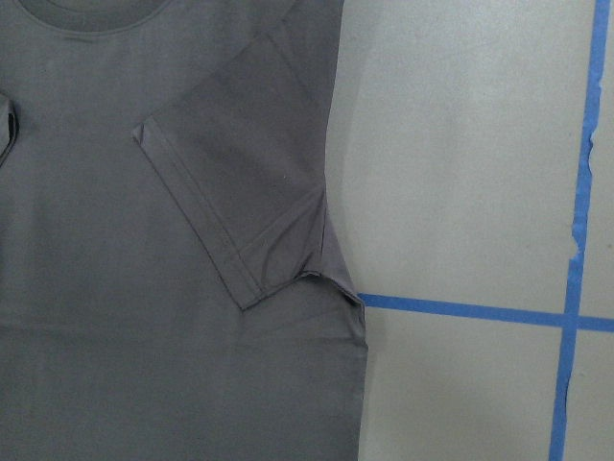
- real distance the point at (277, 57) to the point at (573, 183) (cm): 24.1
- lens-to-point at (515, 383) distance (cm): 32.7
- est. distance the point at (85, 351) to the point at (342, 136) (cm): 27.8
